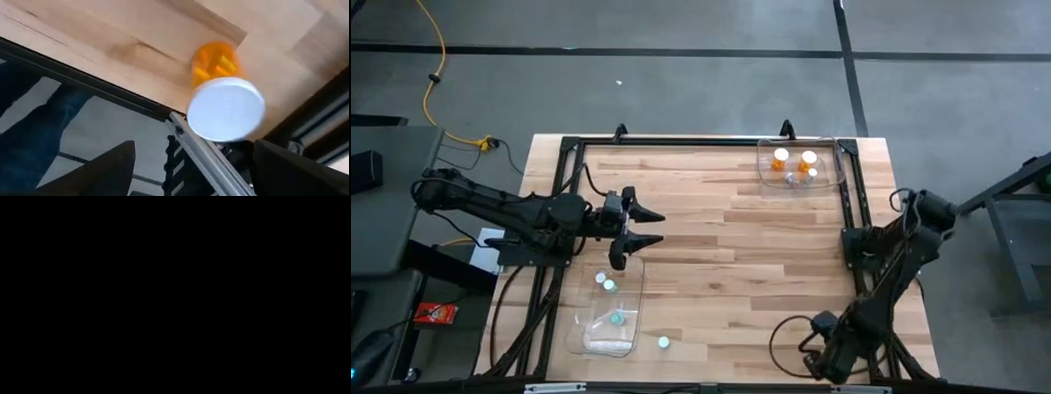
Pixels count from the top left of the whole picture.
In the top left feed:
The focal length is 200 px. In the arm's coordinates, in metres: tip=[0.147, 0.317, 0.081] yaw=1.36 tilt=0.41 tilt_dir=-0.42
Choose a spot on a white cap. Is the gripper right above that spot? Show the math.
White cap: pixel (220, 94)
Spot straight below the gripper: (198, 122)
Gap right in the image ≈ 0.010 m
Gap up in the image ≈ 0.022 m
Image right, in the arm's axes = (cos(yaw), sin(yaw)) = (cos(1.36), sin(1.36)) = (0.209, 0.978)
Image up, in the arm's axes = (-sin(yaw), cos(yaw)) = (-0.978, 0.209)
Move = gap right × image right + gap up × image up = 0.010 × (0.209, 0.978) + 0.022 × (-0.978, 0.209) = (-0.019, 0.014) m
Goal = tip + move = (0.147, 0.317) + (-0.019, 0.014) = (0.128, 0.331) m
Distance to move = √((-0.019)² + 0.014²) = 0.024 m
Lined up (within 0.02 m)? 0.024 ≥ 0.02, so no
